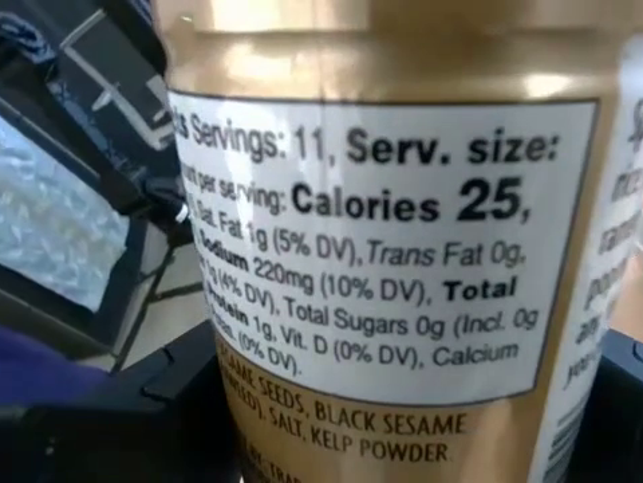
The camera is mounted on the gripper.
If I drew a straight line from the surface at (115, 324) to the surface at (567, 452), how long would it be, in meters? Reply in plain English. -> In the real scene, the surface at (115, 324) and the surface at (567, 452) are separated by 2.519 m, point to point.
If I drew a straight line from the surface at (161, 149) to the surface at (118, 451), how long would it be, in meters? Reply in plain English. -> In the real scene, the surface at (161, 149) and the surface at (118, 451) are separated by 2.769 m, point to point.
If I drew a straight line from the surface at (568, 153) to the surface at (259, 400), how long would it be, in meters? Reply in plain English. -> In the real scene, the surface at (568, 153) and the surface at (259, 400) are separated by 0.050 m, point to point.
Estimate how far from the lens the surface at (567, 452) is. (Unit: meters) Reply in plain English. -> From where the picture was taken, the surface at (567, 452) is about 0.064 m away.
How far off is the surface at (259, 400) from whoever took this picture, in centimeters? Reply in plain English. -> The distance between the lens and the surface at (259, 400) is 6.3 cm.
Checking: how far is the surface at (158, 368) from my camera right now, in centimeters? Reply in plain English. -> In camera coordinates, the surface at (158, 368) has a depth of 6.9 cm.
